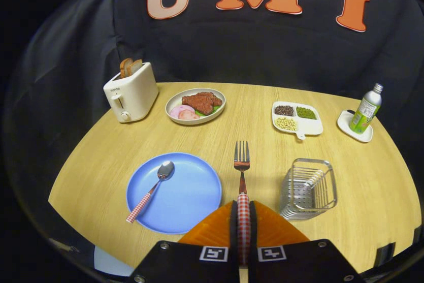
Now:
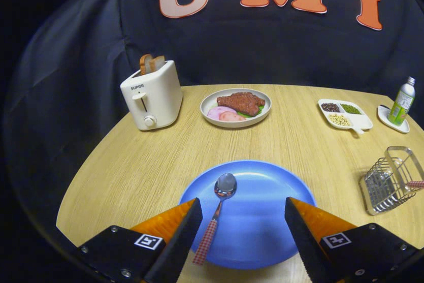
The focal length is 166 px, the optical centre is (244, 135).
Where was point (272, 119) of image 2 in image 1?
[223, 118]
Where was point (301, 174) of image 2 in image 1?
[225, 170]
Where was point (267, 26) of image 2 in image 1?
[241, 28]
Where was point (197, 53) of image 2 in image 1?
[178, 52]
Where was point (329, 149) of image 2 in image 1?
[263, 150]
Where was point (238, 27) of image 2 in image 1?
[215, 29]
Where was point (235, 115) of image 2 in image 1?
[192, 113]
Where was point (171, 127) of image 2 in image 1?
[143, 120]
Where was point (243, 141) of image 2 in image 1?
[192, 137]
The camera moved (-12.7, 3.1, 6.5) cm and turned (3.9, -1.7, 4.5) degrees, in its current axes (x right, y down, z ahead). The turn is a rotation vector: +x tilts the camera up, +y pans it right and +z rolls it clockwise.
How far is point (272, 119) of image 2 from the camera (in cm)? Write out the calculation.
Match in image 1: (223, 118)
Lens distortion: small
With the camera's turn undone = (223, 118) rotated by (-3.9, 1.7, -4.5) degrees = (227, 131)
Shift in x = 227 - 272 = -45 px
Pixels from centre = 227 - 244 = -17 px
Depth = (focal length * move right - pixels from centre * move ahead) / shift = (166 * (-12.7) - (-17) * 6.5) / (-45) = (-2108.2 - (-110.5)) / (-45) = -1997.7 / (-45) = 44.4 cm
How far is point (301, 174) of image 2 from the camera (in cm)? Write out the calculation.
Match in image 1: (225, 170)
Lens distortion: too large to triangulate
Depth by eye: about 29.0 cm
